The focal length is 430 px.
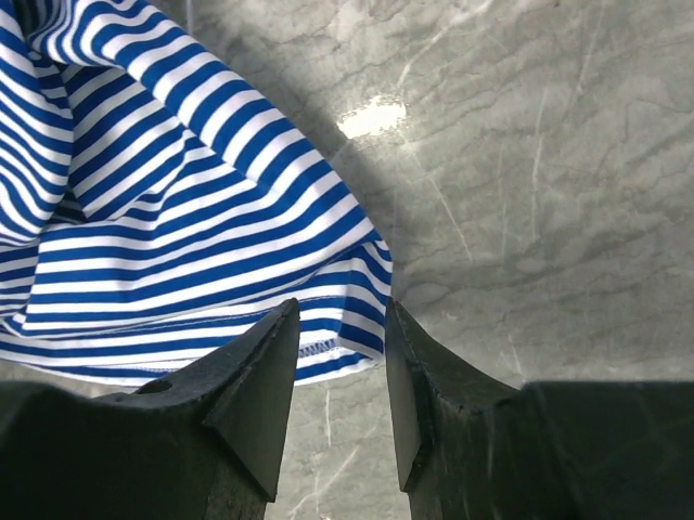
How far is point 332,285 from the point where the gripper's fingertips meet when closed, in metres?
0.01

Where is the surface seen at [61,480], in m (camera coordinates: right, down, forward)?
(-0.026, 0.020, 0.037)

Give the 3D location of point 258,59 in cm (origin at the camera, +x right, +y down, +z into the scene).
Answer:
(-3.8, -7.8, 16.7)

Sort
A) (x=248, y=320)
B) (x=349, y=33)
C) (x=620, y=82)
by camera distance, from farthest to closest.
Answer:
(x=248, y=320) → (x=349, y=33) → (x=620, y=82)

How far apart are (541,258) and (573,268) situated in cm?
1.1

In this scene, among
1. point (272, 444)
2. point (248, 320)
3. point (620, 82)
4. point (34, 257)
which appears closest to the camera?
point (272, 444)

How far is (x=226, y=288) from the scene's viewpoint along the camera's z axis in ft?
0.57

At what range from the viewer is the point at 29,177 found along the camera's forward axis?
17.3 centimetres

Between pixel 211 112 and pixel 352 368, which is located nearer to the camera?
pixel 211 112

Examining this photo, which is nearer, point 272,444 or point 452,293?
point 272,444

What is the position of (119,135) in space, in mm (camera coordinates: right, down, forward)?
(-97, -50, 174)

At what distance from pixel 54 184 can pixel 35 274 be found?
5.1 cm

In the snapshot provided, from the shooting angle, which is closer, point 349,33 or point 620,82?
point 620,82

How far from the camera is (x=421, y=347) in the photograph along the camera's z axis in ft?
0.33

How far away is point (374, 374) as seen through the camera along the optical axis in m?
0.19

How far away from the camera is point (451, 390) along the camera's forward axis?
7.3 cm

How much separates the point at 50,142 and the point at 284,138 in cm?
9.7

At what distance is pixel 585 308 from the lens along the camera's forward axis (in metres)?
0.15

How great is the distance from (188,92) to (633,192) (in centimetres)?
14.8

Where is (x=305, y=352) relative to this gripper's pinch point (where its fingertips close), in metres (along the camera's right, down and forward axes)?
(-0.015, 0.019, 0.021)

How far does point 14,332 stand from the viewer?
21.8cm

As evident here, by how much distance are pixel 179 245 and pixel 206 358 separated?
0.10 m

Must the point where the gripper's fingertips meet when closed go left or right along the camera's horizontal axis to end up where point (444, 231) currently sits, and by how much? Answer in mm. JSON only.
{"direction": "right", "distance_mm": 38}

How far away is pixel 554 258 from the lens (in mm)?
148

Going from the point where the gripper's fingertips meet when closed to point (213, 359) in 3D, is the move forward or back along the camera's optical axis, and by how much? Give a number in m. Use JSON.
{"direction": "back", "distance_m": 0.057}

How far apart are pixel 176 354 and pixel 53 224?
7.9 cm

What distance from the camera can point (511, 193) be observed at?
0.483ft
